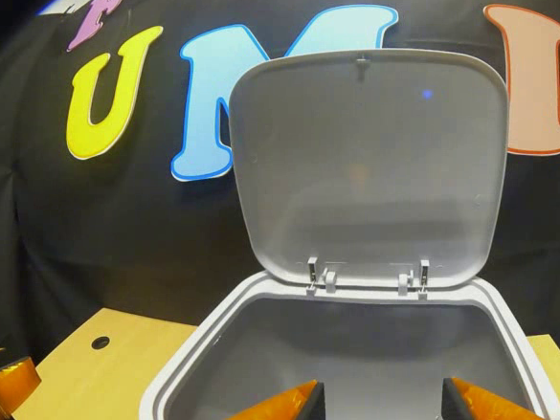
In the real scene, the surface at (217, 221) and the surface at (193, 65) are separated by 297 mm, point to point.
As the crow flies, the surface at (244, 305) to the surface at (526, 160) is 435 mm.
The surface at (405, 111) sits 170 mm from the camera.
